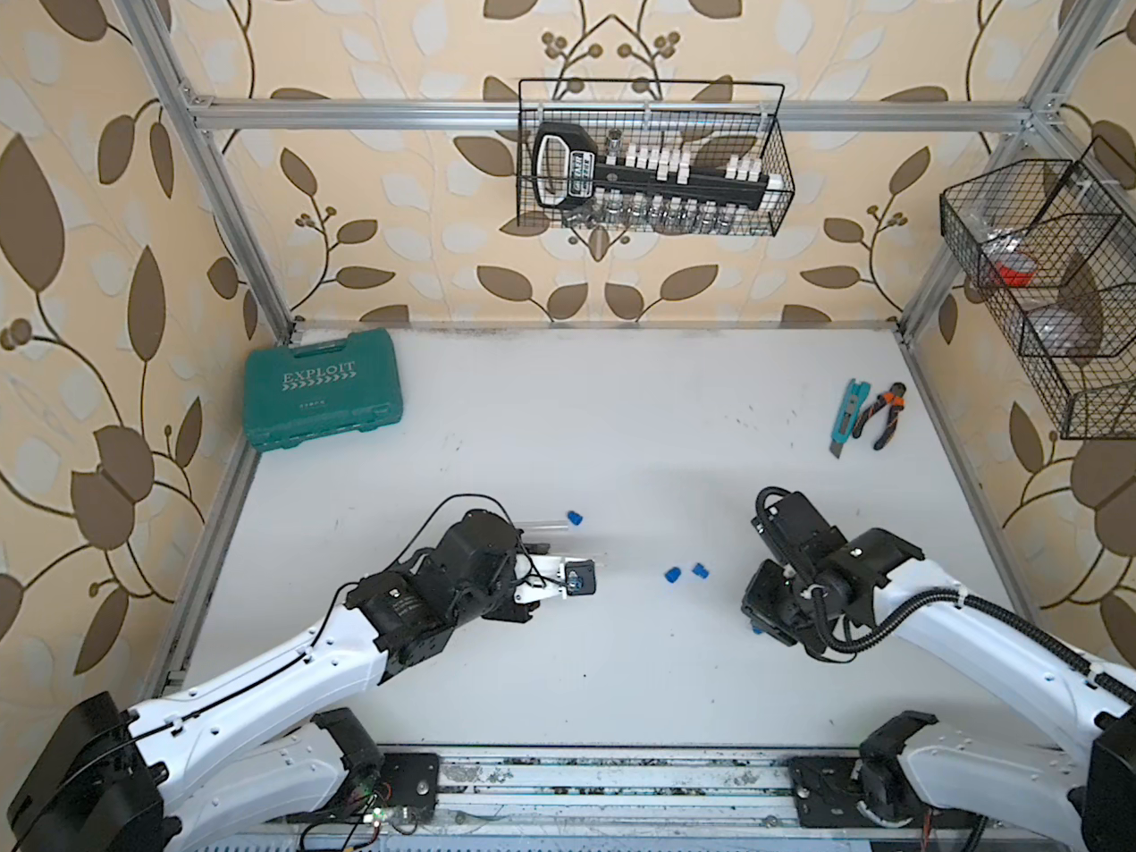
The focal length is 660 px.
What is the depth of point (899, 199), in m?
1.051
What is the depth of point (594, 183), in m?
0.872
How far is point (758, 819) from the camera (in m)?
0.745
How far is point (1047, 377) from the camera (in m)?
0.667
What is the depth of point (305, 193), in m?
1.054
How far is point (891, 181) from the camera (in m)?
1.031
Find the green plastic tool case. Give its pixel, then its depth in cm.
(303, 391), 107.4 cm
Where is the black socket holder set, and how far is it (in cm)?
(568, 171), 86.3 cm
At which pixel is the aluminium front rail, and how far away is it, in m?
(498, 791), 0.766 m
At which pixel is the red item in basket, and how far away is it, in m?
(1015, 269), 0.820 m
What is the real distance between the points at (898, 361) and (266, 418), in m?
1.088
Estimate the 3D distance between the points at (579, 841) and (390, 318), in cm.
89.8
